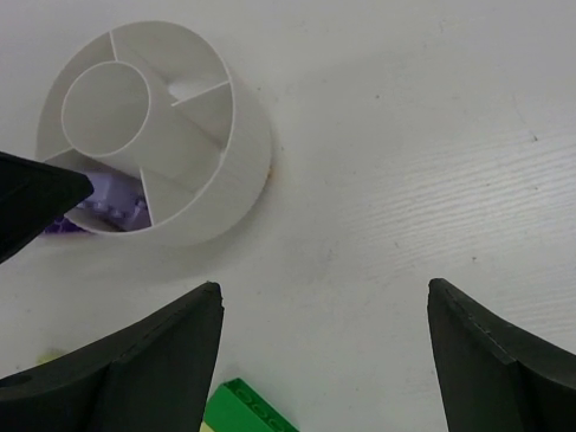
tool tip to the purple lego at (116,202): 22.3 centimetres.
